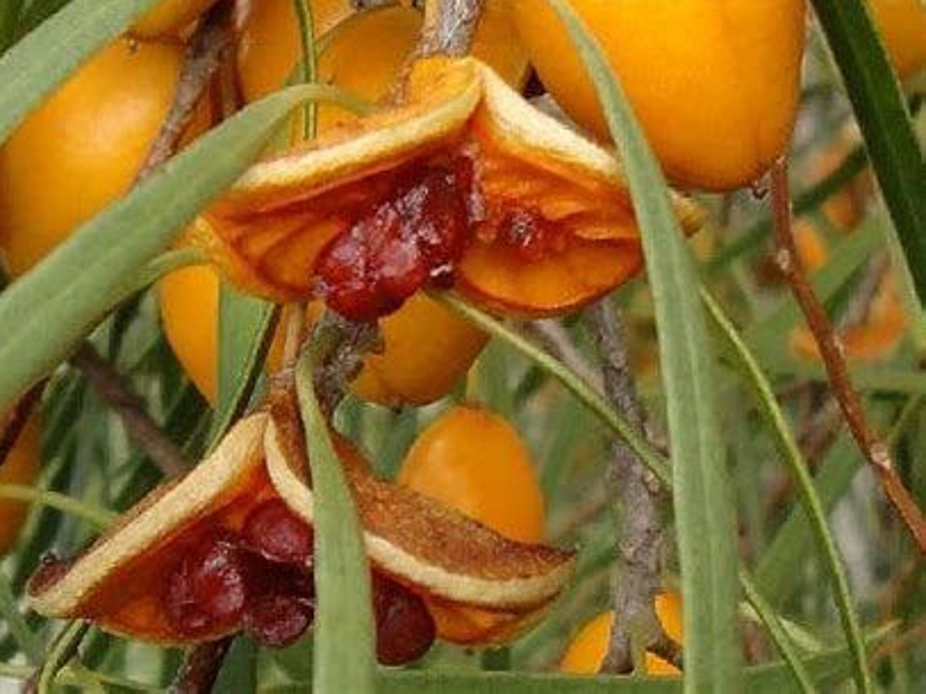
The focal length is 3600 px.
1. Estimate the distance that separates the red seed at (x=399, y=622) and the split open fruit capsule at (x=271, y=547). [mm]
7 millimetres
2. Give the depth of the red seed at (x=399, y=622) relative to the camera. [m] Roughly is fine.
0.15 metres
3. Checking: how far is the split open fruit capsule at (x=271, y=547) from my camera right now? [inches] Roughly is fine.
6 inches
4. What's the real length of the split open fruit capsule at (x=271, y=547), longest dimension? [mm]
22 millimetres
